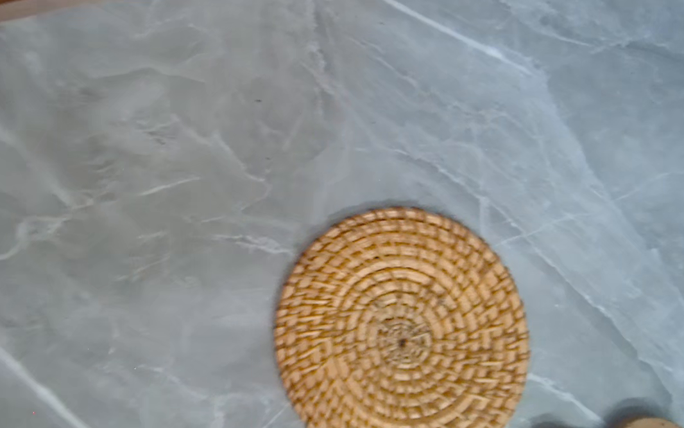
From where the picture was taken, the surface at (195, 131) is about 20.5cm away.
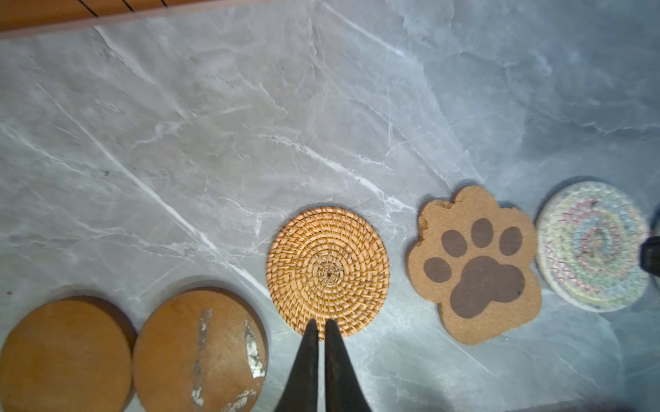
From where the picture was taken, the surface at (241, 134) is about 21.5cm away.
